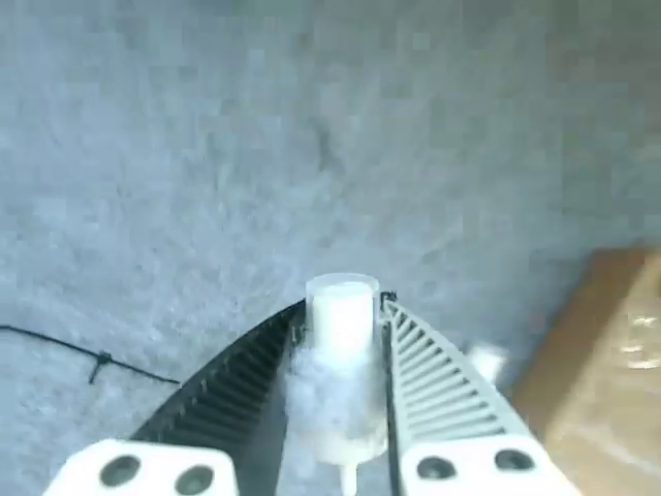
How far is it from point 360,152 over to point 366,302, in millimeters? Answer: 105
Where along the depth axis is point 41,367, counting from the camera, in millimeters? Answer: 208
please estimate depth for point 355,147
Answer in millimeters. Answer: 213
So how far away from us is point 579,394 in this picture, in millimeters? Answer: 186
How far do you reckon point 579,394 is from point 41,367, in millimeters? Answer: 229
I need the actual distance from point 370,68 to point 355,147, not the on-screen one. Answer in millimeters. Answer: 35
